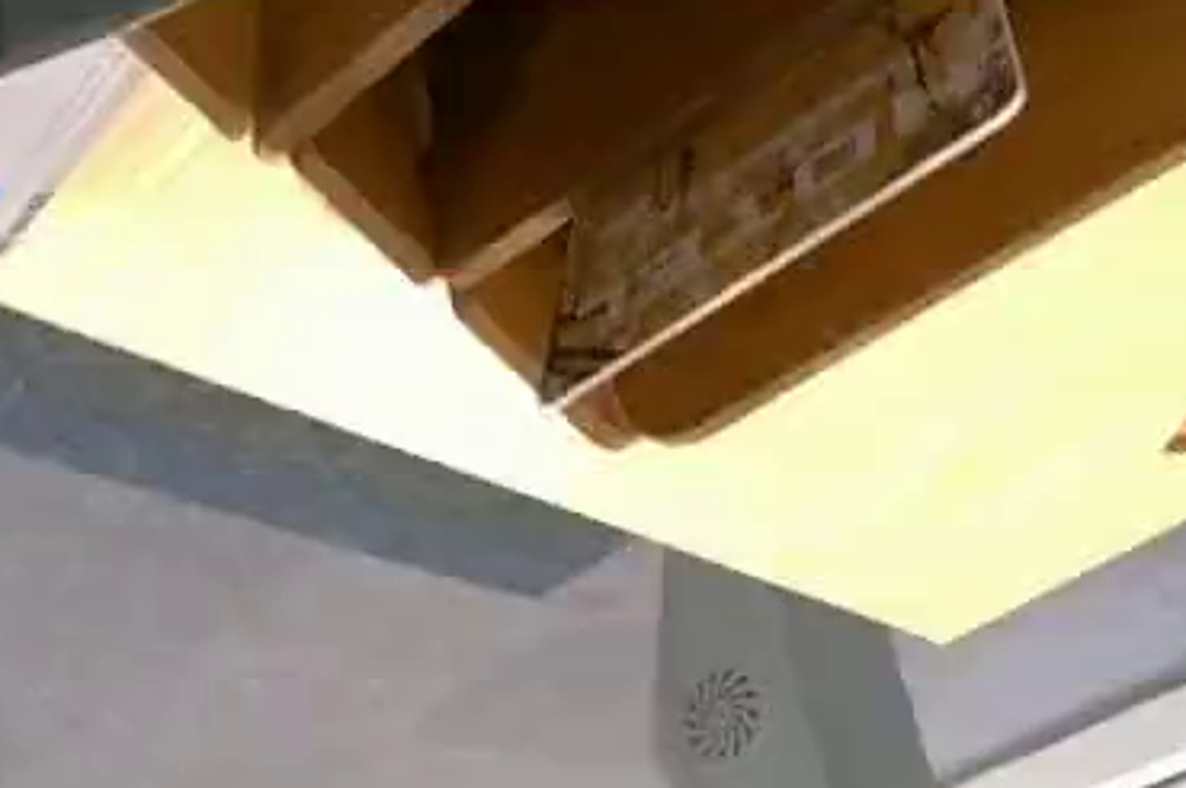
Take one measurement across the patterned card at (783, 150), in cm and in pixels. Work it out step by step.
Real span ~ 5.5 cm
Edge pixels: (557, 295), (1006, 9)
Span in the image = sqrt((1006 - 557)**2 + (295 - 9)**2) = 532 px
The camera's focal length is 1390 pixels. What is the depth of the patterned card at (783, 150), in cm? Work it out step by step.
Distance = focal length * real span / span in the image = 1390 * 5.5 / 532 = 14.4 cm
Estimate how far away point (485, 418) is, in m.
0.410
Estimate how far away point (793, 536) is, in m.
0.515
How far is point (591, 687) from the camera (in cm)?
236.1
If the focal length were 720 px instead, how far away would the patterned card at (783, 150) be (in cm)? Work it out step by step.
Distance = focal length * real span / span in the image = 720 * 5.5 / 532 = 7.4 cm
